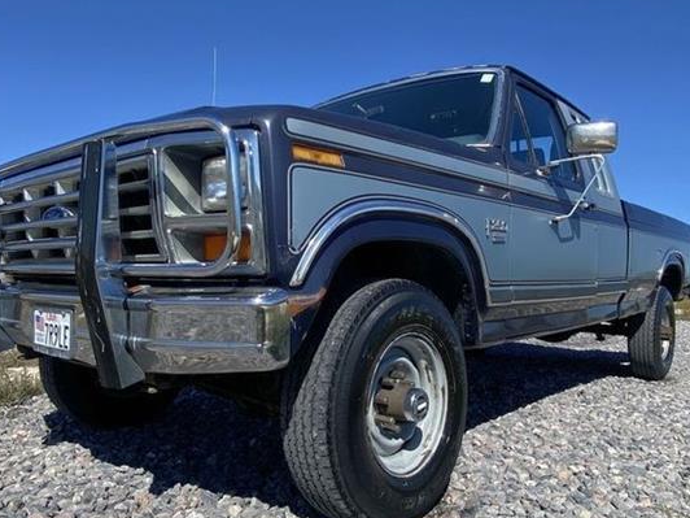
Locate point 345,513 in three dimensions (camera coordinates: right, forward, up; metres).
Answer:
(0.00, 2.18, -0.91)

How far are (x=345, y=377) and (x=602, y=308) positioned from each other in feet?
10.6

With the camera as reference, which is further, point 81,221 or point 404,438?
point 404,438

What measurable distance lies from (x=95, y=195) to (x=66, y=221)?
38 centimetres

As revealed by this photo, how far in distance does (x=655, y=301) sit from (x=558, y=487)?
11.4ft

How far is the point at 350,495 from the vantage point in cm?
216

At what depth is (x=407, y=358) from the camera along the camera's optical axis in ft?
8.72

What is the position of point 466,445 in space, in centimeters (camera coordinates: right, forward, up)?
(67, 343, -104)

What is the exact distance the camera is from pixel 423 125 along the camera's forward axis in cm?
371

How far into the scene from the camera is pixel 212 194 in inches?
86.8

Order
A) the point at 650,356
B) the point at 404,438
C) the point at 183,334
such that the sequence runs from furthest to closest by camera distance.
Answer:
1. the point at 650,356
2. the point at 404,438
3. the point at 183,334

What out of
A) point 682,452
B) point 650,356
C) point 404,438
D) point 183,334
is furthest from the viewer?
point 650,356

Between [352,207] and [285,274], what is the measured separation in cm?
42

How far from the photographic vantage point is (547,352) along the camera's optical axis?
7.76 m

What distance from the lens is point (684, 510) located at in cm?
275

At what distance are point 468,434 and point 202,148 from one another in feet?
7.80

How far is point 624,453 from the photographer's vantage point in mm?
3490

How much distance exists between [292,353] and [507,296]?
66.2 inches

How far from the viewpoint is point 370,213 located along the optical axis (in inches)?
92.9

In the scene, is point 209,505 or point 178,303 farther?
point 209,505

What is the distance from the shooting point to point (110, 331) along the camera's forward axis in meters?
2.11

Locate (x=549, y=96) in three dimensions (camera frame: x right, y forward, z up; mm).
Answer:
(1429, 4444, 1135)
